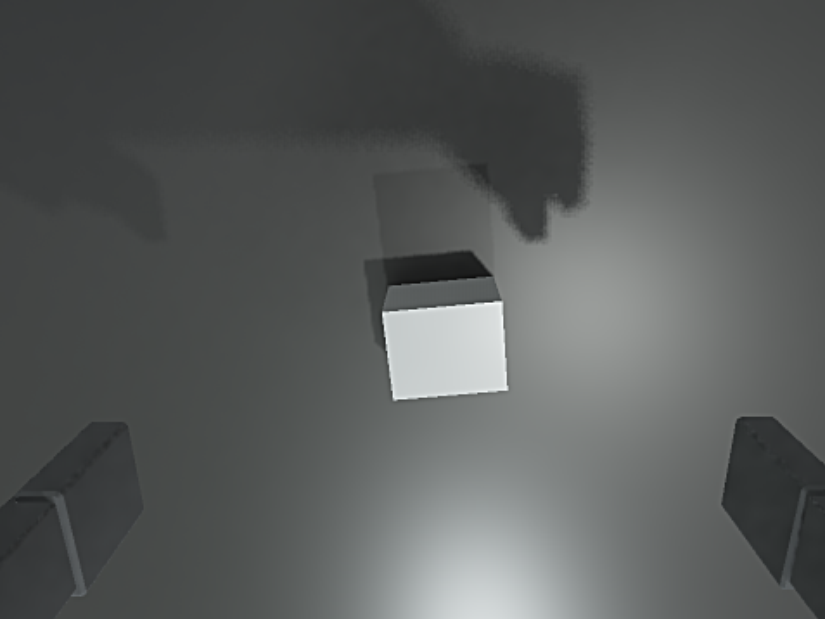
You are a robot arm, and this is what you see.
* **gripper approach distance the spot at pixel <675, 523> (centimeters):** 9.4
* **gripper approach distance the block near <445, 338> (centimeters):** 6.9
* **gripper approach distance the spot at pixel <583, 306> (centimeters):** 9.5
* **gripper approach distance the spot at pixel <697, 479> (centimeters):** 9.4
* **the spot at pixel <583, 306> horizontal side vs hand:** right
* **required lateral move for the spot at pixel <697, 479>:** right
